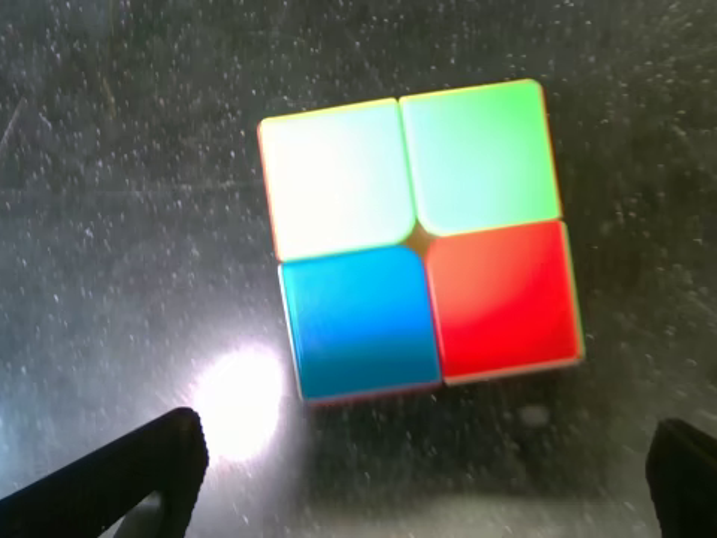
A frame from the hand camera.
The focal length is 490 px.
gripper-frame vertical shift to the cube at pixel column 418, row 244: Up 0.039 m
